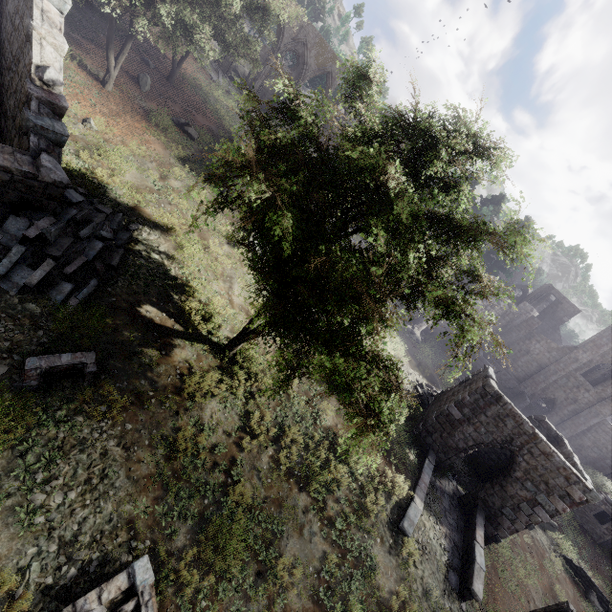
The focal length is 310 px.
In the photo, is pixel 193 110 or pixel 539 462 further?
pixel 193 110

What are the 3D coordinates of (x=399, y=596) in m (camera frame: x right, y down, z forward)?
(2.83, 8.81, 9.29)

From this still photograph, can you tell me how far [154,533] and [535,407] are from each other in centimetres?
4103

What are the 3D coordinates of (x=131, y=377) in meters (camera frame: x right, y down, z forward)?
(-4.74, 1.93, 8.30)

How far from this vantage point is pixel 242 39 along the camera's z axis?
22109 mm

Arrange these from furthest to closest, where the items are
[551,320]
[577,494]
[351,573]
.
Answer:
[551,320] > [577,494] > [351,573]

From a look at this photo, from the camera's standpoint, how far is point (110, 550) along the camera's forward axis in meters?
6.04

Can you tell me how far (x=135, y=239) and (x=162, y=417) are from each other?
22.7ft

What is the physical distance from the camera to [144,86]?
18438mm

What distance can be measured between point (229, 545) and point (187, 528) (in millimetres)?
1240

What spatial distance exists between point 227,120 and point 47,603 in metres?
28.6

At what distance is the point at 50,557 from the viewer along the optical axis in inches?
217

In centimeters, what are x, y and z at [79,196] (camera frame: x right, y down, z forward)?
(-752, -364, 1018)

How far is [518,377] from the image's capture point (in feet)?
103

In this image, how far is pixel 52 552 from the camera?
5.56m

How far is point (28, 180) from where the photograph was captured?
7.84 meters

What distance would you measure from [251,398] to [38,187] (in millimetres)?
8692

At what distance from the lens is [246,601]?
23.6 ft

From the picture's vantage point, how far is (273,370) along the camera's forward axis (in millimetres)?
12336

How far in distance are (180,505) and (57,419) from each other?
134 inches

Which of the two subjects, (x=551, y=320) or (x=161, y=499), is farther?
(x=551, y=320)

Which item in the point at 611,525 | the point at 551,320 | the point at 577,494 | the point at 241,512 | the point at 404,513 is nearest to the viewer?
the point at 241,512

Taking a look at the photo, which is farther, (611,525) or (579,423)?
(579,423)
